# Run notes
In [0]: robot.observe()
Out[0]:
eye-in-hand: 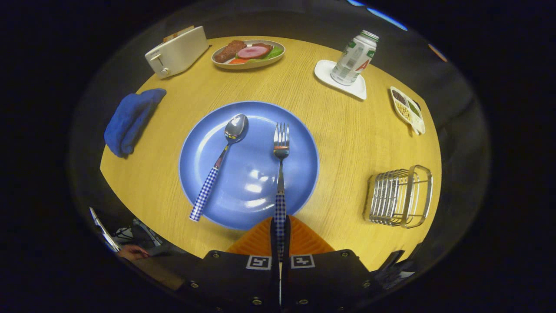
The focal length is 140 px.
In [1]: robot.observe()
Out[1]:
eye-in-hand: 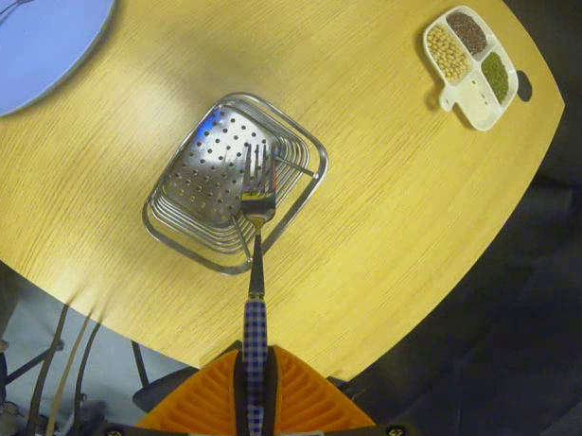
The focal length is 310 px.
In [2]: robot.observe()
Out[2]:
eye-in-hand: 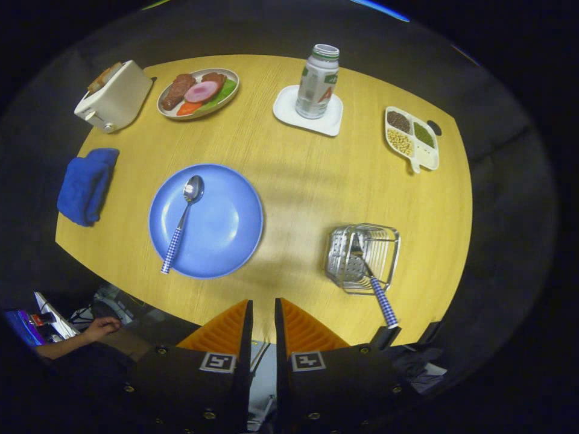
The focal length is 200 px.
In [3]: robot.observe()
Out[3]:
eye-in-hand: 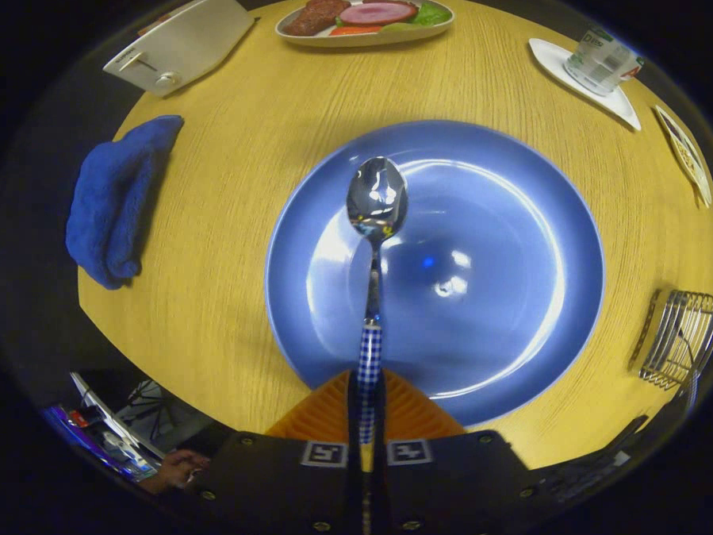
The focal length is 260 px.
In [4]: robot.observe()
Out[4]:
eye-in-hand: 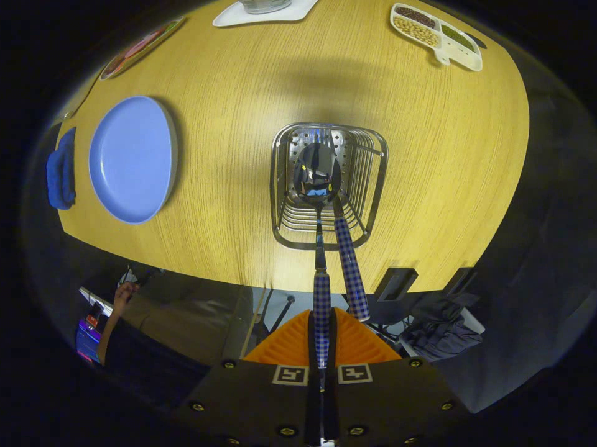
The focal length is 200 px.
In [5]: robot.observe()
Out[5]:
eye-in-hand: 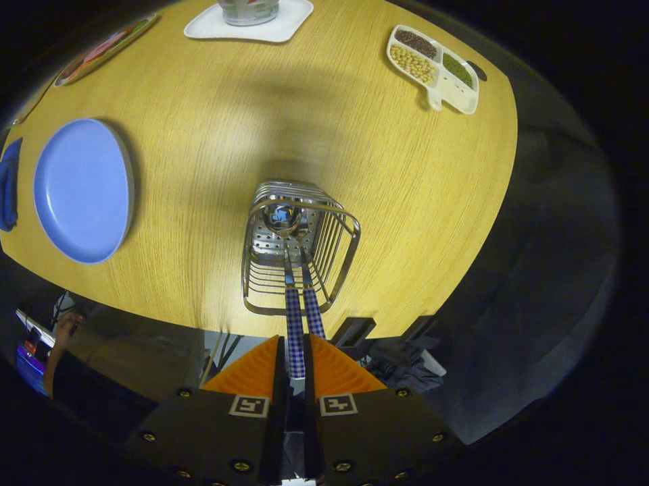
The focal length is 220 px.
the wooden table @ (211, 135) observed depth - 7 inches
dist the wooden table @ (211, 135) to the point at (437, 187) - 11 inches
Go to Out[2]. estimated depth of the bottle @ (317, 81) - 9 inches
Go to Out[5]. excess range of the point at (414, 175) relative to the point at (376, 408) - 8 inches
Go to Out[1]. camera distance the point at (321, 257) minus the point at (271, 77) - 3 inches
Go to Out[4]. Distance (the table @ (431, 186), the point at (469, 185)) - 3 inches
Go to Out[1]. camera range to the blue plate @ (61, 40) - 6 inches
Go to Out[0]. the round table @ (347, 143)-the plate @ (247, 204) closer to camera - the plate
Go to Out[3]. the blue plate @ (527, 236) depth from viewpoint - 5 inches
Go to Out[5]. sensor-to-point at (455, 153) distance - 10 inches
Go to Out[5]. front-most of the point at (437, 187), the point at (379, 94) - the point at (379, 94)
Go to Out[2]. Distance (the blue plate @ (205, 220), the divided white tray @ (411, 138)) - 19 inches
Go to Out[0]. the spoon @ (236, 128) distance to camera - 8 inches
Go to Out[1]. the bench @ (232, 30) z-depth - 8 inches
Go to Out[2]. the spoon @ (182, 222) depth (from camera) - 12 inches
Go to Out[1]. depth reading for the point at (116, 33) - 7 inches
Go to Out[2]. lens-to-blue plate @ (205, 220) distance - 12 inches
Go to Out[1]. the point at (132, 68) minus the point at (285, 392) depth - 4 inches
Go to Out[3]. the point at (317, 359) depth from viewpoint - 6 inches
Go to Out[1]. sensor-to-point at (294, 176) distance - 11 inches
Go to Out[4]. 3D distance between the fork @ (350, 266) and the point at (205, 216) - 8 inches
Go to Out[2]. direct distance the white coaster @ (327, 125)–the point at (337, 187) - 6 inches
